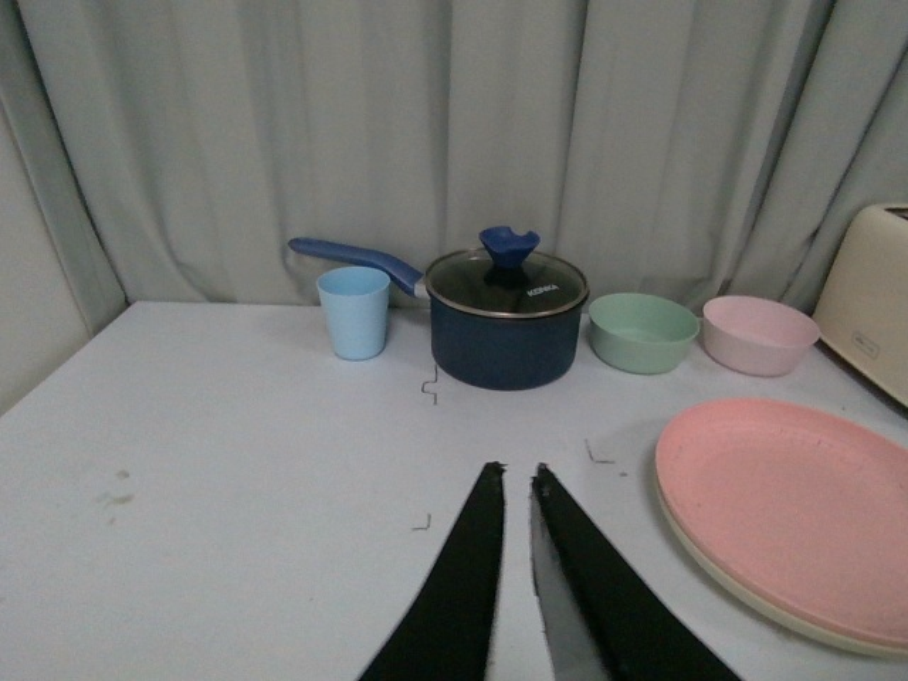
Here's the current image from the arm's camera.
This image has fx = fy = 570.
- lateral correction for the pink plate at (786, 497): right: 25.1 cm
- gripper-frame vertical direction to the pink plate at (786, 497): down
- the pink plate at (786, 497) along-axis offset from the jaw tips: 24.4 cm
